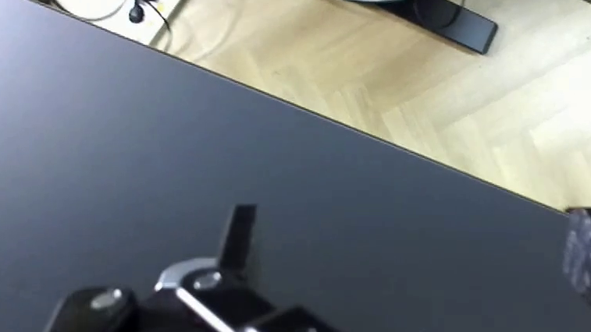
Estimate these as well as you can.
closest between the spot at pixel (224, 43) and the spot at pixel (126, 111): The spot at pixel (126, 111)
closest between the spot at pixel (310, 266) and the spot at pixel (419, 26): The spot at pixel (310, 266)
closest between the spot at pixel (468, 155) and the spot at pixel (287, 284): The spot at pixel (287, 284)
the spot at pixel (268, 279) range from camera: 20.5 inches
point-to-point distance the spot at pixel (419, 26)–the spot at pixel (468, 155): 12.8 inches
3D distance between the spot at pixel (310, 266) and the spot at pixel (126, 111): 8.3 inches
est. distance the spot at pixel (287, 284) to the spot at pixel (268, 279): 0.7 inches
